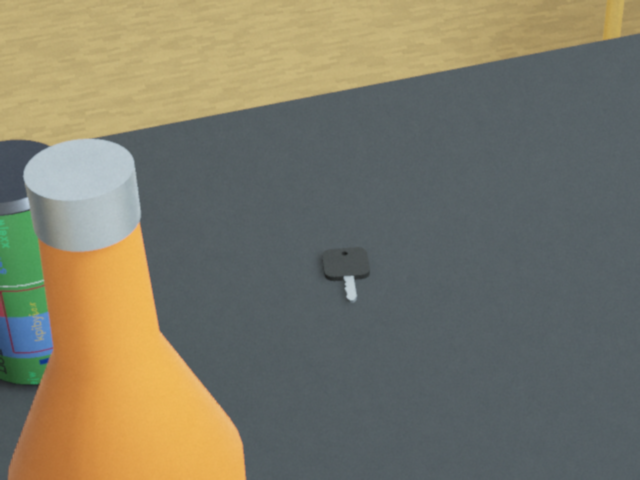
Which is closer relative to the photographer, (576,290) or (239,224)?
(576,290)

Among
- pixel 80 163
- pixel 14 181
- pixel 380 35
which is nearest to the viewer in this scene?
pixel 80 163

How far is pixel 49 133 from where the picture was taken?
2589 millimetres

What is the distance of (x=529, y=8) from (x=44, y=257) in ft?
8.697

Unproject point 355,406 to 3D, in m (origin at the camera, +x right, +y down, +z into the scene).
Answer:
(0.019, 0.088, 0.730)

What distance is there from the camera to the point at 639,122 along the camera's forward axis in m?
0.945

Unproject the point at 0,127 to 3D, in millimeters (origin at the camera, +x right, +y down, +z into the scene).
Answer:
(-606, -213, 2611)

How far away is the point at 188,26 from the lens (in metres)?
2.912

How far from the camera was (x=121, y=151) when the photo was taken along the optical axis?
0.382 meters

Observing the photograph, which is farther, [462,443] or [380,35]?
[380,35]

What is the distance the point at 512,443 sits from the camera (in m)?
0.705

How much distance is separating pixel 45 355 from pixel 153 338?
13.46 inches

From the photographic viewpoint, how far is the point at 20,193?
2.238ft

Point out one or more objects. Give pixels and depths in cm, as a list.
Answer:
- key (346, 267): 81.9 cm

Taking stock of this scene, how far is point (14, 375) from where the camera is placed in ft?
2.430

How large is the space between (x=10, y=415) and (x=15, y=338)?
0.139ft

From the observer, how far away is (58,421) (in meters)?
0.410

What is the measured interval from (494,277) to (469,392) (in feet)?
0.330
